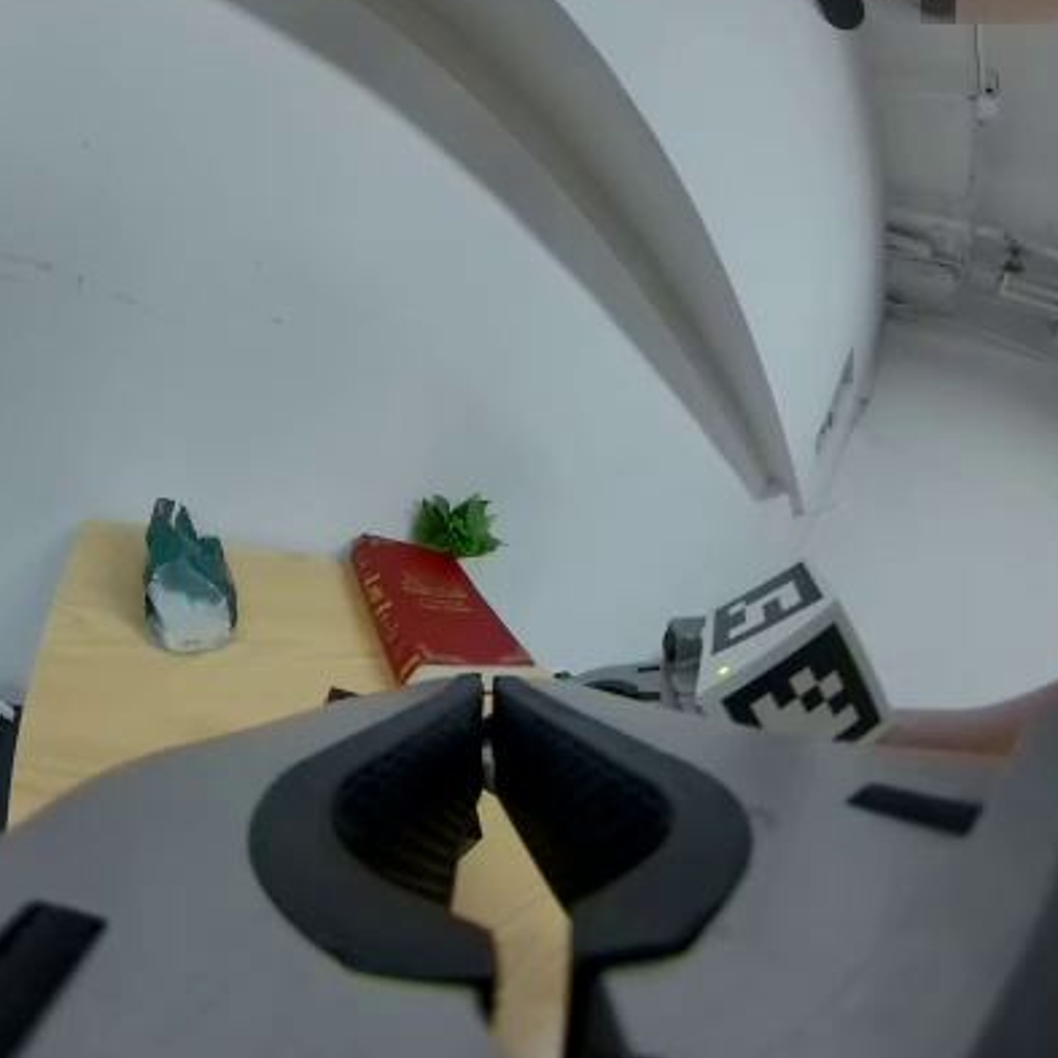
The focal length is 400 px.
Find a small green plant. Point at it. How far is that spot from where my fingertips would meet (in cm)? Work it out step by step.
Where the fingertips would meet: at (514, 661), depth: about 11.0 cm
Small green plant: at (461, 531), depth: about 69.7 cm
Ahead = object depth - fingertip depth = 69.7 - 11.0 = 58.7 cm
Right of the fingertips: about -5.0 cm
Down from the fingertips: about 4.5 cm
Straight-line distance = sqrt(ahead^2 + right^2 + down^2) = sqrt(58.7^2 + (-5.0)^2 + 4.5^2) = 59.1 cm
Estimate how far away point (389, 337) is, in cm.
52.8
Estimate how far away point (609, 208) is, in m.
0.643
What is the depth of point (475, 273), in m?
0.560
